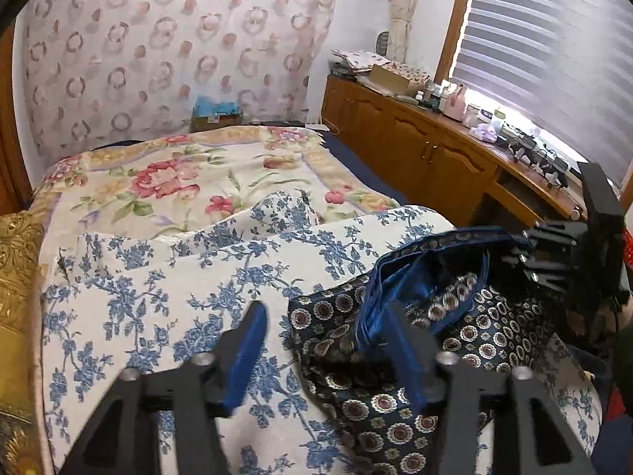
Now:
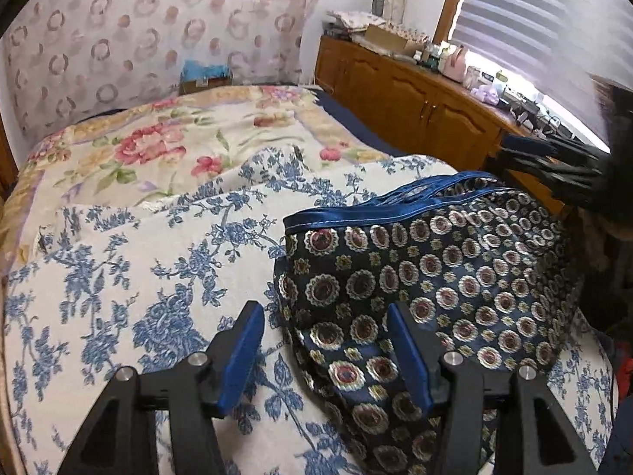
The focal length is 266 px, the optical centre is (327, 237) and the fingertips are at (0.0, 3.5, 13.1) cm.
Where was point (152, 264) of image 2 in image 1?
[188, 297]
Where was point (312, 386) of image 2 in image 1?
[314, 391]
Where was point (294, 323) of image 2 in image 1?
[302, 344]
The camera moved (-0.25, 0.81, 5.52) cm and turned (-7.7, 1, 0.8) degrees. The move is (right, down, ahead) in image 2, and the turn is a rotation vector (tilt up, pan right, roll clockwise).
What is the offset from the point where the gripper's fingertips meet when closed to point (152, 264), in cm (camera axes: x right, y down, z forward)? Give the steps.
Same point in image 1: (188, 297)
Lens distortion: too large to triangulate
Depth ~ 16.3 cm
Right of the camera ~ -12.7 cm
Down from the camera ~ 2.0 cm
From the fingertips = (right, down, depth) - fingertips = (-12.7, 2.0, 16.3) - (0.0, 3.5, 13.1) = (-12.7, -1.5, 3.2) cm
Between the fingers? no
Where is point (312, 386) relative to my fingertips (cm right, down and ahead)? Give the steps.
Same point in image 1: (314, 391)
Lens distortion: too large to triangulate
Depth ~ 12.8 cm
Right of the camera ~ -0.8 cm
Down from the camera ~ 8.1 cm
From the fingertips = (right, down, depth) - fingertips = (-0.8, 8.1, 12.8) - (0.0, 3.5, 13.1) = (-0.8, 4.6, -0.3) cm
Between the fingers? no
